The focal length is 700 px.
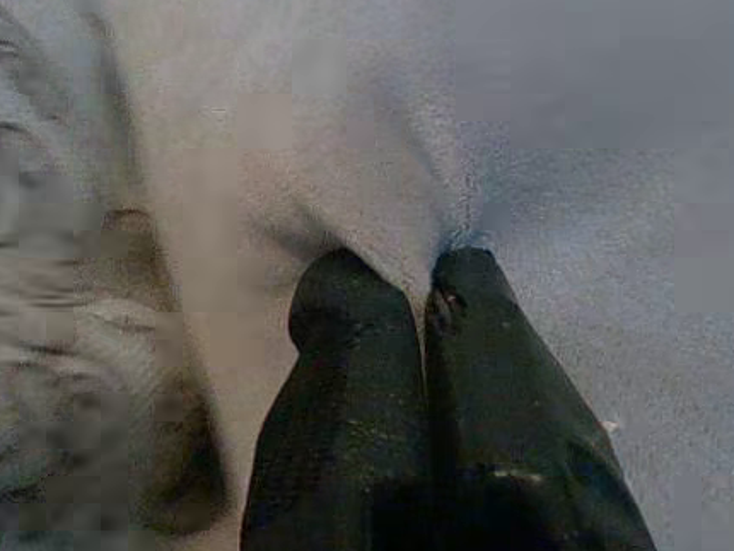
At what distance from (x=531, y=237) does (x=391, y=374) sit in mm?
43

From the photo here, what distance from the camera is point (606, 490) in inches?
2.46

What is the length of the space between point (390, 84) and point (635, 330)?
5.0cm

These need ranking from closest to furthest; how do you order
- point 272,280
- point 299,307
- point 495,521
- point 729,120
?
1. point 495,521
2. point 299,307
3. point 272,280
4. point 729,120

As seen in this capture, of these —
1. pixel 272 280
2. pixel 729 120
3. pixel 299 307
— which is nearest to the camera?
pixel 299 307

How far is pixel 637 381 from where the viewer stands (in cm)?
9.7

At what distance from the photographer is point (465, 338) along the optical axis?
7.3 cm

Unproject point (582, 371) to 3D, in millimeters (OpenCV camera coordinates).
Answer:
(29, 13, 97)

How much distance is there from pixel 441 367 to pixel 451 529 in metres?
0.02

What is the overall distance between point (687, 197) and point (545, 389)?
63mm

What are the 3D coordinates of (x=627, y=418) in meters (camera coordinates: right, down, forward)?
(0.034, 0.019, 0.094)

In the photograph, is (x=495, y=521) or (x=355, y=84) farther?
(x=355, y=84)

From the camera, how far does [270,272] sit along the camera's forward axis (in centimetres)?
10.3

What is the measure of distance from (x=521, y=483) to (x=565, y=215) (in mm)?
56

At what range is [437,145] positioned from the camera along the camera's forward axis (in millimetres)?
100

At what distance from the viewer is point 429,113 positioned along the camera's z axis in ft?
0.33

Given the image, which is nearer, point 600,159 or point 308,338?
point 308,338

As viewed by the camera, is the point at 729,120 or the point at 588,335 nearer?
the point at 588,335

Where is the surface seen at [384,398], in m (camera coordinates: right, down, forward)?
(0.002, 0.012, 0.067)

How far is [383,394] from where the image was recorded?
0.07 meters

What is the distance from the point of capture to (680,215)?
11.2 cm

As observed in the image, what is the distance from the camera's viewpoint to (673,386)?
0.10 meters

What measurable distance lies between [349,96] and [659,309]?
0.181ft
